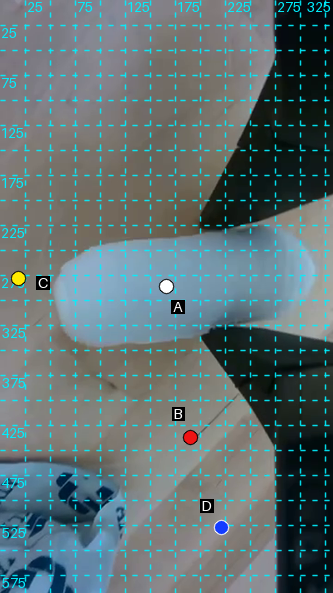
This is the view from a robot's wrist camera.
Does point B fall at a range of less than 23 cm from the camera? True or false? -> true
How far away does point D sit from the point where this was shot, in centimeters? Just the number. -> 15.5
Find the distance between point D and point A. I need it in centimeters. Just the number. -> 14.1
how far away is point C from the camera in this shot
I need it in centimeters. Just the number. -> 9.9
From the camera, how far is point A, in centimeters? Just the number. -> 9.2
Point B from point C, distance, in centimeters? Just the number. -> 9.8
